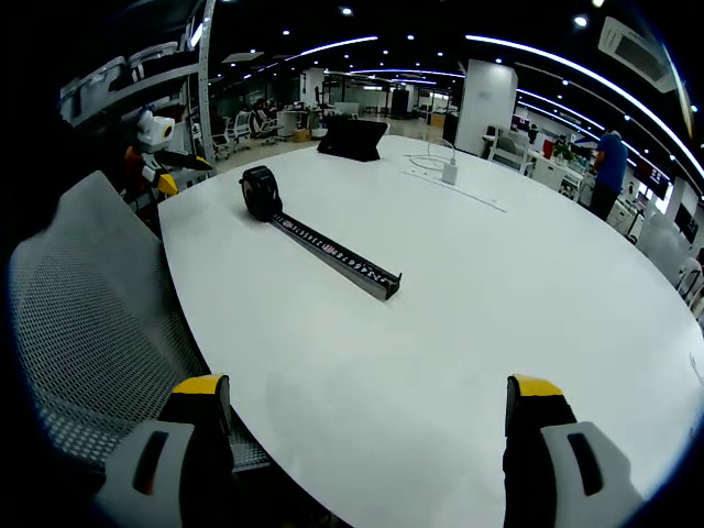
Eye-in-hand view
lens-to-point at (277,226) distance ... 350 millimetres.
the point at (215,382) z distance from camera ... 87 millimetres.
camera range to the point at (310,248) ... 306 millimetres.
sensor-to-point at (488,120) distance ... 3831 millimetres.
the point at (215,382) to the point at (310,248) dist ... 235 millimetres.
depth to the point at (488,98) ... 3522 millimetres.
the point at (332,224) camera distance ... 362 millimetres.
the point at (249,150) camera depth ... 3897 millimetres.
